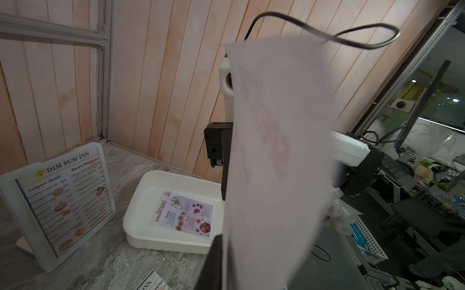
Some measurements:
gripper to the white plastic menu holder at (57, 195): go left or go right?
The white plastic menu holder at (57, 195)? left.

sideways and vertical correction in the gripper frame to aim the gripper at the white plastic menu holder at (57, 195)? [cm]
It's 33.6cm to the left and 13.4cm down.

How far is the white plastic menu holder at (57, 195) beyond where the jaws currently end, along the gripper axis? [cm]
Roughly 18.3cm ahead of the tips.

